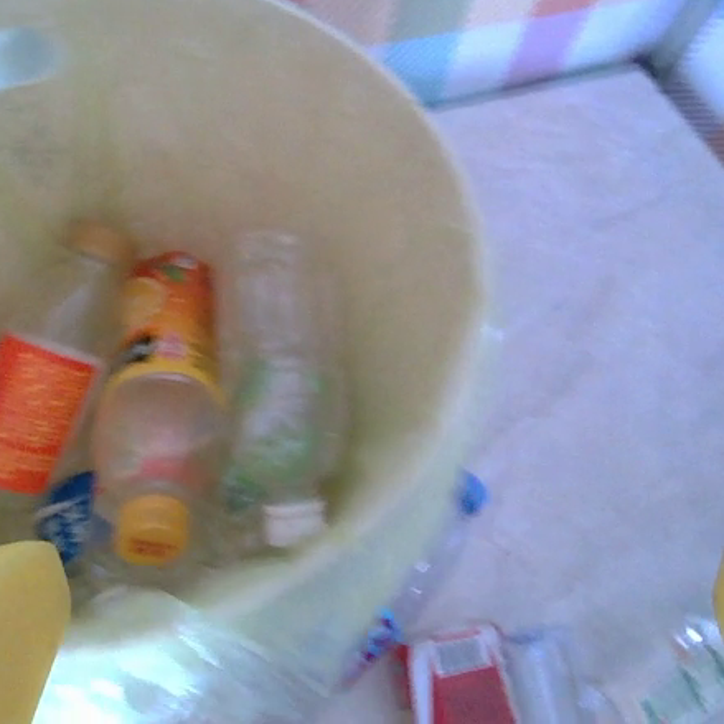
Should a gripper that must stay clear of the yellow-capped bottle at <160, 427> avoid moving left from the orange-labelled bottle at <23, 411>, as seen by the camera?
no
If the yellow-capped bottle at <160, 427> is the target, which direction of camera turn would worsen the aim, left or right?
right
